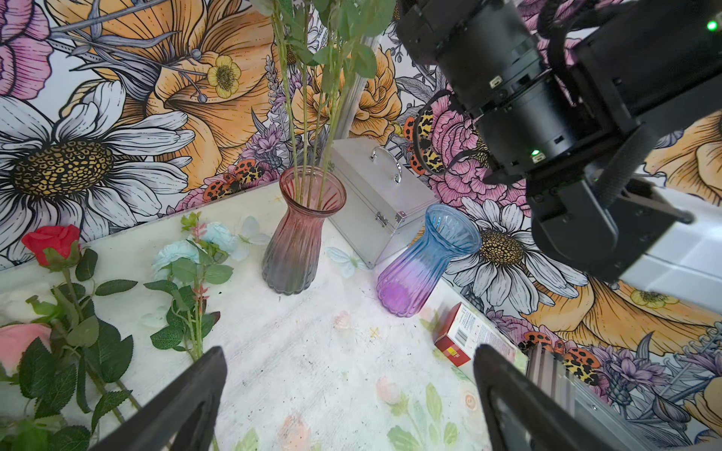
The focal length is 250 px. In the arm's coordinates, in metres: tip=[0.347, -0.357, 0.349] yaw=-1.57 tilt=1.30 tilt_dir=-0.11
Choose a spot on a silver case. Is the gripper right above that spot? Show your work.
Silver case: at (375, 195)
Where the gripper would land: below the image
Error right in the image ≈ 0.123 m
Error up in the image ≈ 0.379 m
Image right, in the arm's axes = (cos(yaw), sin(yaw)) = (cos(-1.57), sin(-1.57)) = (0.001, -1.000)
Image up, in the arm's axes = (-sin(yaw), cos(yaw)) = (1.000, 0.001)
Move = error right * image right + error up * image up = 0.123 * (0.001, -1.000) + 0.379 * (1.000, 0.001) = (0.379, -0.123) m
Goal = tip + move = (0.347, -0.357) + (0.379, -0.123) = (0.726, -0.480) m
Distance to move = sqrt(0.379^2 + (-0.123)^2) = 0.398 m
Lined up (within 0.02 m)? 0.398 >= 0.02, so no
